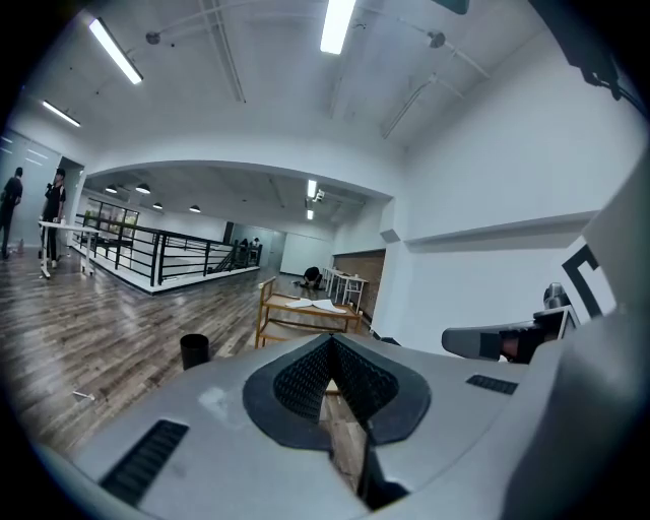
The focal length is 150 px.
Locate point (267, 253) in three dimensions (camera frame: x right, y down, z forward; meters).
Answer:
(-2.370, -0.242, 5.805)

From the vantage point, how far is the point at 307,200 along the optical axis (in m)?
4.539

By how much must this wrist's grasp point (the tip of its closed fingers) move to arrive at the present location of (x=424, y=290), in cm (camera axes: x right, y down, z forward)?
(116.3, 33.1, 157.9)

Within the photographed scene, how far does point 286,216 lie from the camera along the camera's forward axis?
567.3cm

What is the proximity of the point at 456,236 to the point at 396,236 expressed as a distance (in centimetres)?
81.7

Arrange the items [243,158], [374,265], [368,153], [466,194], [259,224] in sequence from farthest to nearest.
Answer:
1. [259,224]
2. [374,265]
3. [368,153]
4. [243,158]
5. [466,194]

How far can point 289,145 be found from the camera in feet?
6.079

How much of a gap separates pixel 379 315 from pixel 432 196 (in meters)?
1.777

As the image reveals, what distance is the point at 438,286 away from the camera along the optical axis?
58.57 inches

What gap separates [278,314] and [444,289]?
7.750ft

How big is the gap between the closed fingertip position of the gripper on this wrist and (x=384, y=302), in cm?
224.9

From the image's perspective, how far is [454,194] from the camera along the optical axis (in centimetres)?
123.2

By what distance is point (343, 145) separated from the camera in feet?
6.442

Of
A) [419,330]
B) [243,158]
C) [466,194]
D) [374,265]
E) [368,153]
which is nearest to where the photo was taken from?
[466,194]

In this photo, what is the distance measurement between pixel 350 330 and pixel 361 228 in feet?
8.710

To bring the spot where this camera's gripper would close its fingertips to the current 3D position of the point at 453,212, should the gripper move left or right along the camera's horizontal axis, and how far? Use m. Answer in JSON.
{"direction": "right", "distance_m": 1.228}

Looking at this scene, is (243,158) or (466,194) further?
(243,158)

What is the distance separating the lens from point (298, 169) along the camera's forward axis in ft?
6.149

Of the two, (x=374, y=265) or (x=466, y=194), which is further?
(x=374, y=265)

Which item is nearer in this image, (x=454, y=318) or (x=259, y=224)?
(x=454, y=318)

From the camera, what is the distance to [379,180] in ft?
6.708

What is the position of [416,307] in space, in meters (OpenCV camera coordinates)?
(1.118, 0.602, 1.742)

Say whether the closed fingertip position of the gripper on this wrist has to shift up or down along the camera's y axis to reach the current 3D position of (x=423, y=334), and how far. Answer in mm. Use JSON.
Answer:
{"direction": "down", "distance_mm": 823}

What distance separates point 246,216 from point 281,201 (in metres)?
1.457

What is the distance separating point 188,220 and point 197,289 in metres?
3.682

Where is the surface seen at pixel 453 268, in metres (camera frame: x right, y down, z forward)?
(1.289, 0.094, 1.330)

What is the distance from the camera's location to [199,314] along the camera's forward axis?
5.399 feet
